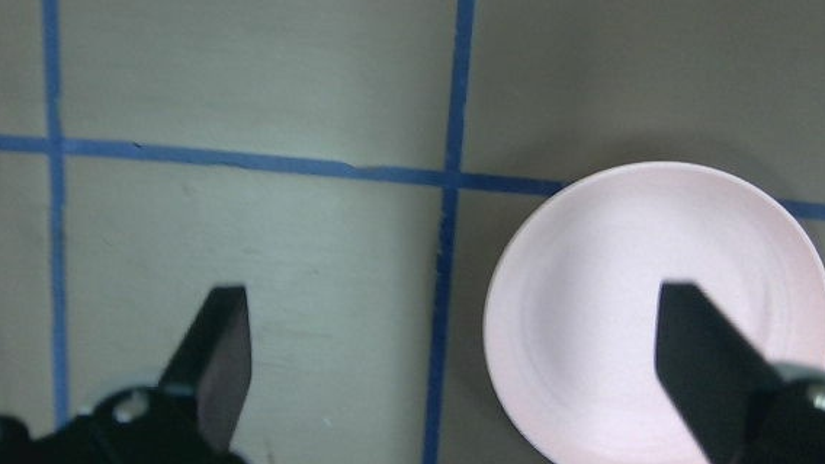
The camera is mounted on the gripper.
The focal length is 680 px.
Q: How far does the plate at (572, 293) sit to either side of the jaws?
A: Right 8.5 centimeters.
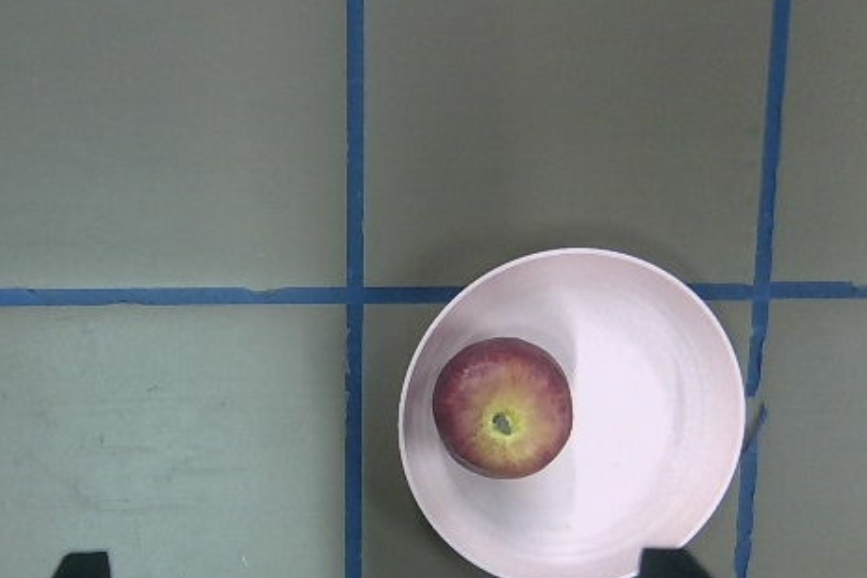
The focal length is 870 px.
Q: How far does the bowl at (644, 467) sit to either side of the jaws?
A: Right 17.9 centimeters.
